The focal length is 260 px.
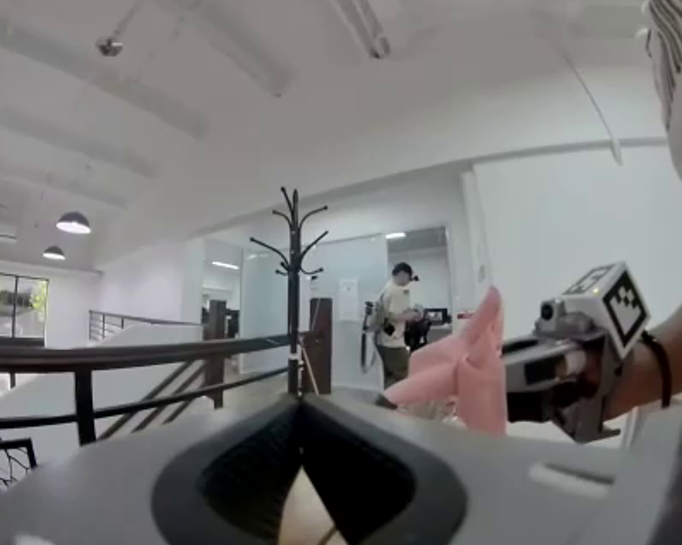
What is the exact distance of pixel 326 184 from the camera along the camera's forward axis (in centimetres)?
207.2

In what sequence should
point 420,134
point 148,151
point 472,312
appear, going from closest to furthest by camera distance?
point 420,134, point 472,312, point 148,151

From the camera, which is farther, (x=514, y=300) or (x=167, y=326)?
(x=167, y=326)

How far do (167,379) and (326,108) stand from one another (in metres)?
3.024

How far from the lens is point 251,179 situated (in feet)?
8.200

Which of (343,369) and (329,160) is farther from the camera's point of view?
(343,369)

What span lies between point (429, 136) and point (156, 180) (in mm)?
4215

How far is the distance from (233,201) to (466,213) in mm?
2770

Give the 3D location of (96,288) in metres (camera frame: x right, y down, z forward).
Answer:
(-6.326, 0.443, 4.963)

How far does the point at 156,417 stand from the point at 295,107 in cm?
338.2

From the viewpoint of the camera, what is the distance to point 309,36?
6.214ft

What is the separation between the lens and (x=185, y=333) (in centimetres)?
237.3

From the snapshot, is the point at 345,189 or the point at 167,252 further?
the point at 167,252

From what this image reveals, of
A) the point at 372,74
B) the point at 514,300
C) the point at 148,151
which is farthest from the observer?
the point at 148,151

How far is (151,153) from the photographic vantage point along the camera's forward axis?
3161 millimetres

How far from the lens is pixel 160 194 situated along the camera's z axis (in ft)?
11.314

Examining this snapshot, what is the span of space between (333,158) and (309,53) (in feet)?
3.952

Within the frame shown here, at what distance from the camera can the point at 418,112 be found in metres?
1.807

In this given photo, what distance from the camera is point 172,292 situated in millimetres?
3348

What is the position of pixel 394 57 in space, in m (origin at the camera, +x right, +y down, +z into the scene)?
(0.552, -1.906, 1.945)

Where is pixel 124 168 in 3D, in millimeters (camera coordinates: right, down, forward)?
(-3508, -1763, 3187)

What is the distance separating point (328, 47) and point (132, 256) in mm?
4697

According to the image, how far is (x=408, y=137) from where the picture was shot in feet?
5.966
